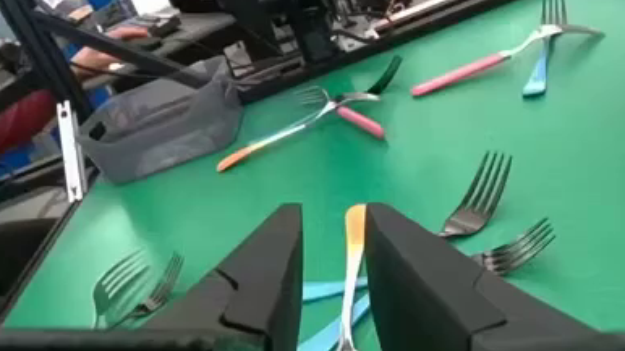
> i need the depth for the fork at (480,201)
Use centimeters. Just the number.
36.4
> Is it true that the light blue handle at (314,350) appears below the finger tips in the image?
yes
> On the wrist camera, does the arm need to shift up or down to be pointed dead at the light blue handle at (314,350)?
down
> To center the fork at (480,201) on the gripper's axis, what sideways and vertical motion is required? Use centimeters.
right by 12.6 / down by 11.3
